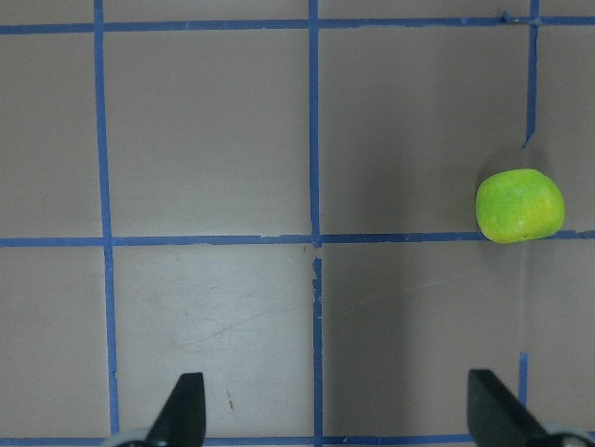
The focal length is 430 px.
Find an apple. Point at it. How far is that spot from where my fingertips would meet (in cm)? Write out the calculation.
Where the fingertips would meet: at (333, 380), depth ≈ 16.0 cm
Apple: at (519, 202), depth ≈ 42.5 cm
Forward = object depth − fingertip depth = 42.5 − 16.0 = 26.5 cm
Right of the fingertips ≈ 20.4 cm
Down from the fingertips ≈ -8.0 cm
Straight-line distance = √(forward² + right² + down²) = √(26.5² + 20.4² + (-8.0)²) = 34.4 cm
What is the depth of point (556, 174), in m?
0.488
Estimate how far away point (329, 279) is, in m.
0.497
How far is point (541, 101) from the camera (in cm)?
48.1
